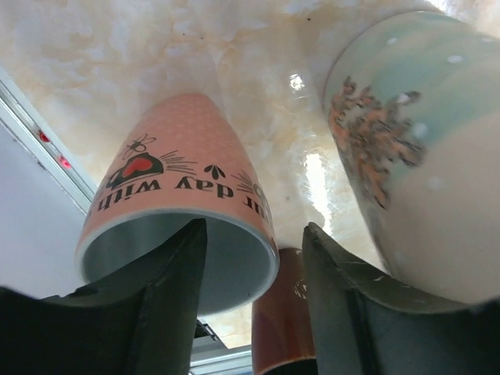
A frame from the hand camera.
What distance lies between the dark brown mug located at [281, 348] and the tips of the gripper?
=> 3.7 inches.
